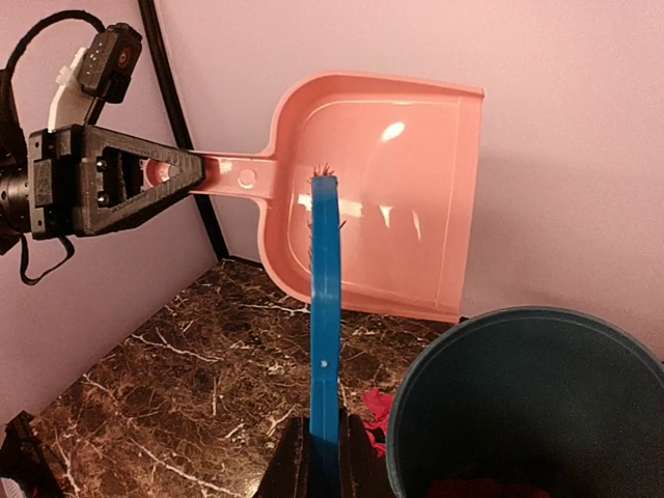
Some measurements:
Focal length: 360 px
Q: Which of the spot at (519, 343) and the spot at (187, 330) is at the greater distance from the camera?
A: Looks like the spot at (187, 330).
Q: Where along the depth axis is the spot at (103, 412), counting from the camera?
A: I'd estimate 57 cm.
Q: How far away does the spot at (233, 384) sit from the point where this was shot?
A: It's roughly 61 cm from the lens.
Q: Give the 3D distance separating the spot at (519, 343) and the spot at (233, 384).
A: That's roughly 50 cm.
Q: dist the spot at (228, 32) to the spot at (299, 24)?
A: It comes to 18 cm.
